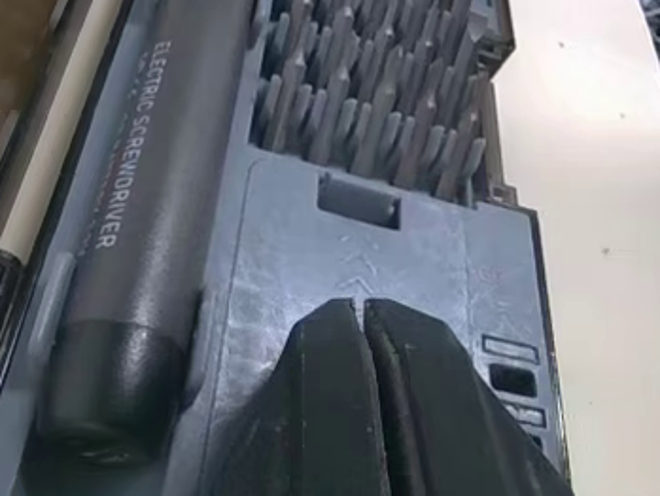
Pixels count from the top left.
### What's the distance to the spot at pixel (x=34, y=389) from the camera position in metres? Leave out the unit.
0.091

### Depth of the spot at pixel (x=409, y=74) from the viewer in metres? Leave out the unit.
0.150

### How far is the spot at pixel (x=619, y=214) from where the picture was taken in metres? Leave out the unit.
0.167

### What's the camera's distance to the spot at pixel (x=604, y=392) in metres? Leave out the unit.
0.135

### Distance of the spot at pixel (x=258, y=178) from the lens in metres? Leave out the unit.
0.122

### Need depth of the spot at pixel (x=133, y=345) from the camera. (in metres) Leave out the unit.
0.091

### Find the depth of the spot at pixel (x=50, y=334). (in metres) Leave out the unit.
0.095

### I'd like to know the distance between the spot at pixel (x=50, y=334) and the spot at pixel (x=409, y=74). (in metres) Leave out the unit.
0.088

